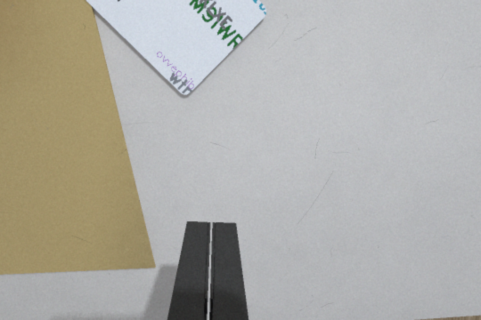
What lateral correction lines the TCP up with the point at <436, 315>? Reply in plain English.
The horizontal offset in the image from the tool tip to the point at <436, 315> is 5.6 in right.
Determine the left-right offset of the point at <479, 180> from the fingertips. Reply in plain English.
In the left-right direction, the point at <479, 180> is displaced from the claw by 5.4 in right.
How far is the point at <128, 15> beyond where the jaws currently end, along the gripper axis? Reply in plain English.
Looking down the gripper's axis, the fingertips are behind the point at <128, 15> by 2.5 in.
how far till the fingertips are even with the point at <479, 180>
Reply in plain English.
Looking down the gripper's axis, the fingertips are behind the point at <479, 180> by 2.0 in.
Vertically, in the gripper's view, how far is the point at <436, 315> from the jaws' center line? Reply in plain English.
Viewed through the wrist-mounted camera, the point at <436, 315> is displaced vertically from the gripper's boresight by 4.1 in down.
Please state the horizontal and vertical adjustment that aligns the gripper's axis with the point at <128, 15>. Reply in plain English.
The end effector points straight at the point at <128, 15> after shifting 1.5 in left and 2.7 in up.
